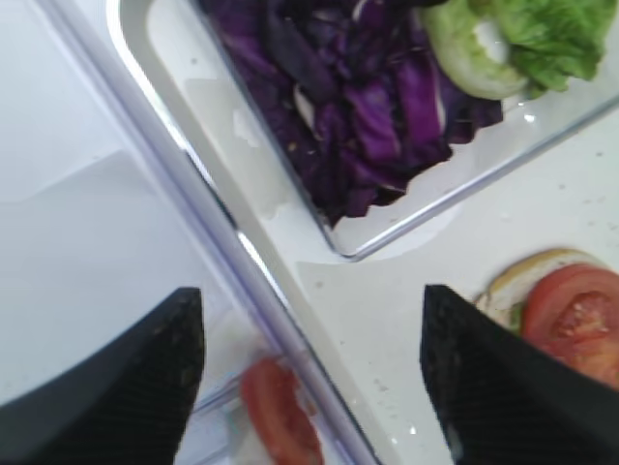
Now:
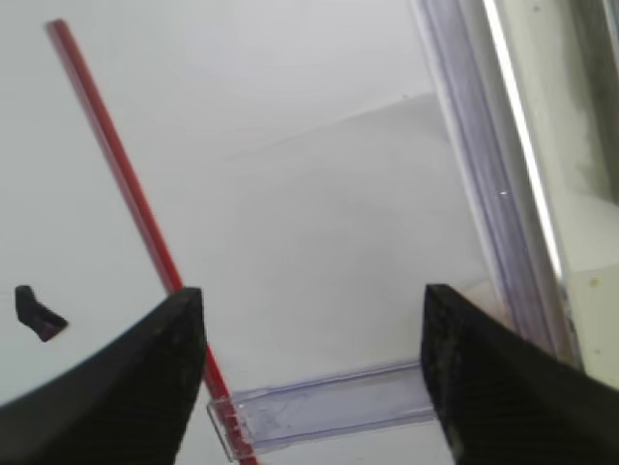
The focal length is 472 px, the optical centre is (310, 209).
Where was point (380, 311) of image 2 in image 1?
hidden
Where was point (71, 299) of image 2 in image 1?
out of view
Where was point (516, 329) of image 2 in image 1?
[270, 344]
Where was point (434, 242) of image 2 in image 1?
[171, 288]
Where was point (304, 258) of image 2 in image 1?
[39, 343]
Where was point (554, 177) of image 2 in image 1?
[256, 203]
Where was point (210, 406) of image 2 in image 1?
out of view
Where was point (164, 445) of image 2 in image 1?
on the gripper
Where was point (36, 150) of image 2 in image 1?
out of view
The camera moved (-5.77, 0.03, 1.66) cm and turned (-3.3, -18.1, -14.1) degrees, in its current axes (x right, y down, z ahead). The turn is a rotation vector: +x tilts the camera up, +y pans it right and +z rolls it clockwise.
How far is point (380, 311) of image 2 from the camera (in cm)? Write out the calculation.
In image 1: hidden, so can't triangulate
Depth by eye ≈ 24.1 cm
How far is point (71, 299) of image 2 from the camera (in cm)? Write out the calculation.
In image 1: out of view, so can't triangulate
Depth by eye ≈ 27.0 cm
